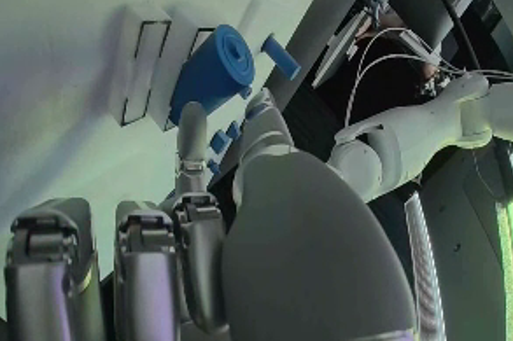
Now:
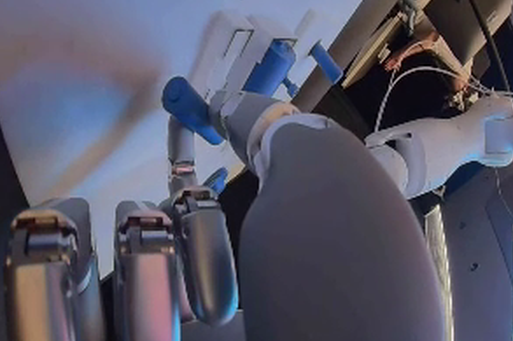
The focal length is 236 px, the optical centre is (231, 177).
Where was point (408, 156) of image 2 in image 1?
[381, 148]
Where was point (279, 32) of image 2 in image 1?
[207, 21]
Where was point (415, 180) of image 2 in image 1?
[391, 172]
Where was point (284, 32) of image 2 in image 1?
[217, 22]
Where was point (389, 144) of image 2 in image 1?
[360, 138]
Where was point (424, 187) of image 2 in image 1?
[402, 178]
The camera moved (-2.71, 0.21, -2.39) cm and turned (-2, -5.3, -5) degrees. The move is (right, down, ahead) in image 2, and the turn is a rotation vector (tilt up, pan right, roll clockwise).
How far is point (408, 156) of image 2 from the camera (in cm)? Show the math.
Same point in image 1: (381, 148)
Lens distortion: too large to triangulate
Estimated depth: about 33.2 cm
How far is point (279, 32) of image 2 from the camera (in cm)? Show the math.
Same point in image 1: (207, 21)
Lens distortion: too large to triangulate
Estimated depth: about 14.4 cm
